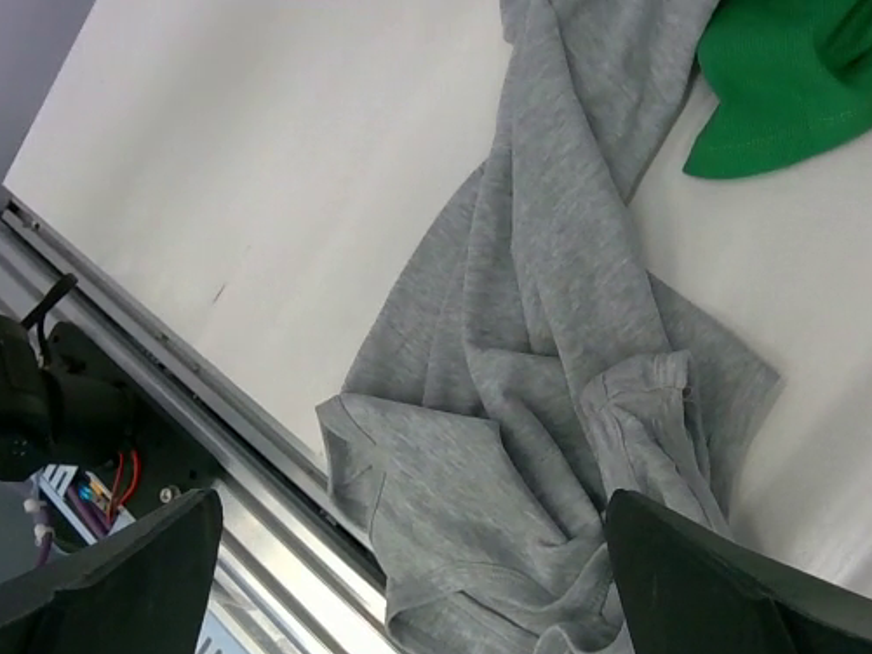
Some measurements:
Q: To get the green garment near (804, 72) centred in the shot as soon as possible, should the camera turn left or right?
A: right
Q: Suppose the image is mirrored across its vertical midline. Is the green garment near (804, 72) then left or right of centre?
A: left
